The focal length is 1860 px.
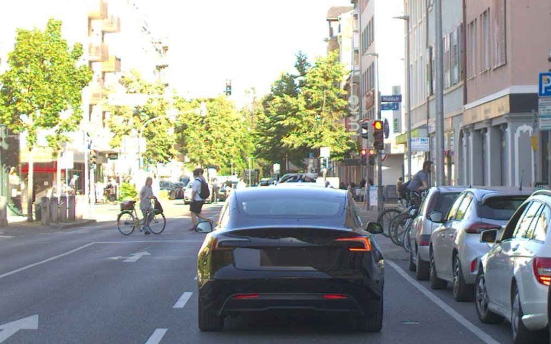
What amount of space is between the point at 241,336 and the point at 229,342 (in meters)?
0.63

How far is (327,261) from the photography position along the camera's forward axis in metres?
17.5

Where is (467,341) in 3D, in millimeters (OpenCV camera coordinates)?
(1861, 1629, 17918)

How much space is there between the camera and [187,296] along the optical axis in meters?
24.3

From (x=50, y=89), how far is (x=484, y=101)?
55.6 ft

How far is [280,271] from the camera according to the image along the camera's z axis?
57.6ft

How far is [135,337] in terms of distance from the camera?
1807 centimetres

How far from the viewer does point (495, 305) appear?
19894 mm

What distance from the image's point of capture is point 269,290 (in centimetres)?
1753

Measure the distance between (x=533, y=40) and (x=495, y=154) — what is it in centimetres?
1054

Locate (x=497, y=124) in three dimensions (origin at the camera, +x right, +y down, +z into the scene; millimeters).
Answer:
(7260, -1559, 60803)

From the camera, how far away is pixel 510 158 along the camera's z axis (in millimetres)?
57803

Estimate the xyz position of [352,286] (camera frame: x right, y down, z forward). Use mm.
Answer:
(720, 1069, 17445)

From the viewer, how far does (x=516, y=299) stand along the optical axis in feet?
59.5

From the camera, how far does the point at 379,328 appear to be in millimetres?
18028
